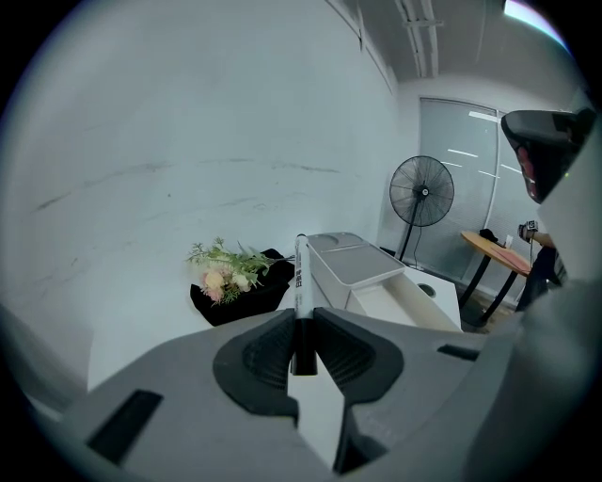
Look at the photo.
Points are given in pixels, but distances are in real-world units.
What's the distance between the spot at pixel <216, 290> and the spot at pixel <418, 208>? No need to be exact.
=> 79 inches
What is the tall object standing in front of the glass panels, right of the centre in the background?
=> It is a black standing fan with a round wire cage.
Give me the range from the camera to the marker at <301, 274>. No need to be exact.
=> 5 inches
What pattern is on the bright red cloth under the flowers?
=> The material under the flowers is black, not bright red.
Find the real distance, not the image one, between the marker at <301, 274> and the standing fan at <420, 193>. No need to be exact.
=> 73 inches
For this image, determine the depth of the standing fan at <420, 193>. No need to be exact.
=> 51 inches
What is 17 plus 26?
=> It is 43.
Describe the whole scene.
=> A gripper holds a marker upright over a white surface in a pale-walled room. Beyond it are a bunch of flowers on something black and an open white box. Further back, there is a black fan, a wooden-topped table and part of a person at the right.
